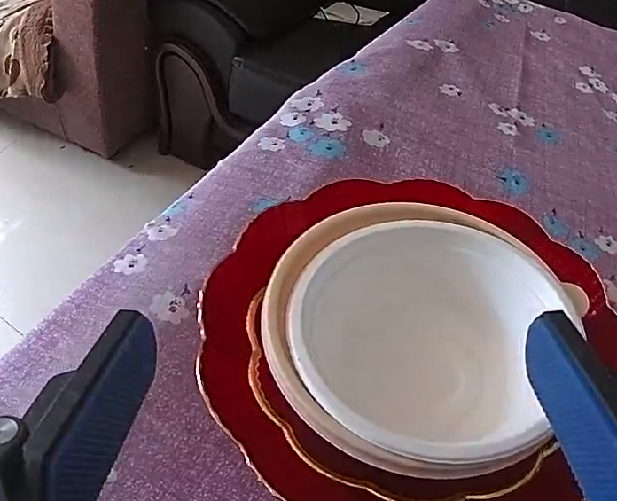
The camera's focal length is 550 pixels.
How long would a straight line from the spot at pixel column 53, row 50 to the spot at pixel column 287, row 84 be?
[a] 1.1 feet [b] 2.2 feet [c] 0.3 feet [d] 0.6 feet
[b] 2.2 feet
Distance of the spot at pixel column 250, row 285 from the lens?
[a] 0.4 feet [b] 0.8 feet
[b] 0.8 feet
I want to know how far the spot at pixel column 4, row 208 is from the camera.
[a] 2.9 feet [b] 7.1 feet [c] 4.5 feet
[c] 4.5 feet
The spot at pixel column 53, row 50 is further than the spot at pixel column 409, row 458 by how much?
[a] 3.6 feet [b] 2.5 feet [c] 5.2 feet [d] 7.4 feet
[a] 3.6 feet
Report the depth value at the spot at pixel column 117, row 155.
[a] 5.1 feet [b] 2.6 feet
[a] 5.1 feet
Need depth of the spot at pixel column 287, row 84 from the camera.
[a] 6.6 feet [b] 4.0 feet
[b] 4.0 feet
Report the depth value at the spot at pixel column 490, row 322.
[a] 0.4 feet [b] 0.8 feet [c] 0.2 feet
[b] 0.8 feet
